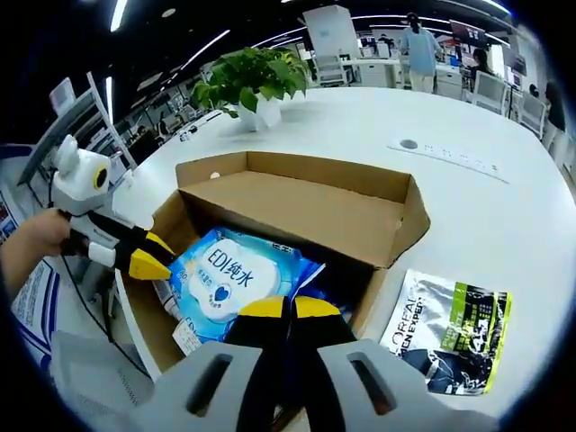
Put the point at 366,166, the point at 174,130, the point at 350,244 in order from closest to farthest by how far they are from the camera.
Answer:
the point at 350,244 → the point at 366,166 → the point at 174,130

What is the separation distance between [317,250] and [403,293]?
0.375 feet

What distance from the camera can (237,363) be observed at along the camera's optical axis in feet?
0.156

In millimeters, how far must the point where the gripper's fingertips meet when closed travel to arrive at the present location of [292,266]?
20

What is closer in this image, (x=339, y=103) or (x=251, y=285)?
(x=251, y=285)

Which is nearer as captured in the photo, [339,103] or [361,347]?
[361,347]

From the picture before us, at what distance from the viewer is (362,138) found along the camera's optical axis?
1.245 feet

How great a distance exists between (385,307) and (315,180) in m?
0.202

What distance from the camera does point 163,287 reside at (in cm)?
20.7

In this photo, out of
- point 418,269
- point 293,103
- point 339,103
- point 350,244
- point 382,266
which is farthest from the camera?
point 293,103

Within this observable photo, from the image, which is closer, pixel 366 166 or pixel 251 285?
pixel 251 285

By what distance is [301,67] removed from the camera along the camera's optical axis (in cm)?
48.5

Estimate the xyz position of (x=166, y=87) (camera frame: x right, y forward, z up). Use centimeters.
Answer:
(-404.7, 428.1, 415.8)

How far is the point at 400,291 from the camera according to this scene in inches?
6.24

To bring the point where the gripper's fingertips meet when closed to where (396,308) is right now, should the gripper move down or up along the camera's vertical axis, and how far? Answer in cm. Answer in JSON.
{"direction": "down", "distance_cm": 3.9}

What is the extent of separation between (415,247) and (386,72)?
3.090 m

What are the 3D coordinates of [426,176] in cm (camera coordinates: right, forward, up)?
(22.7, 25.1, 6.0)

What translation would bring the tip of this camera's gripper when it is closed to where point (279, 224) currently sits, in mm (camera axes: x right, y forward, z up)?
(-19, 26, 46)

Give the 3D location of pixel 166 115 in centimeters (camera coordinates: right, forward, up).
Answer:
(-403.9, 471.7, 322.4)

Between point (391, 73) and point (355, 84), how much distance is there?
27.20 inches

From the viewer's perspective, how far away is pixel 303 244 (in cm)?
13.9

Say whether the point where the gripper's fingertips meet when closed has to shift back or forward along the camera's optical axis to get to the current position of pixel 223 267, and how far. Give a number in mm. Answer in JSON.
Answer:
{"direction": "forward", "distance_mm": 40}

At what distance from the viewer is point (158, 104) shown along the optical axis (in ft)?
14.435

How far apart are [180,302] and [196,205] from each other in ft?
0.457

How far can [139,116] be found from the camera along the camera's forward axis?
4.145 m

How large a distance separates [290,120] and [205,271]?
560mm

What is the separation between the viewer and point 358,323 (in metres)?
0.084
